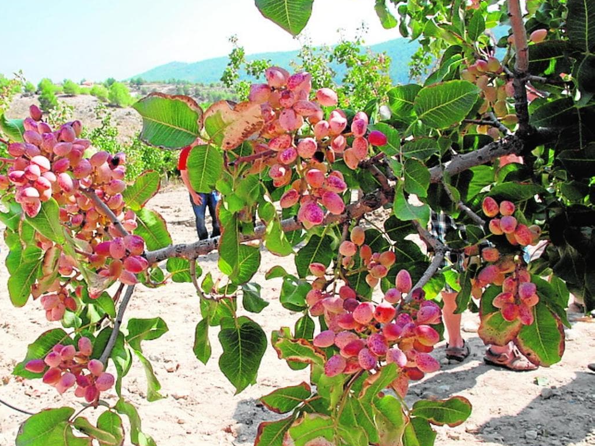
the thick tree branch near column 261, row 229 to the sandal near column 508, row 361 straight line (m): 2.76
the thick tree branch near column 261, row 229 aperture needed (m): 0.02
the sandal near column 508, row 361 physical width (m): 0.09
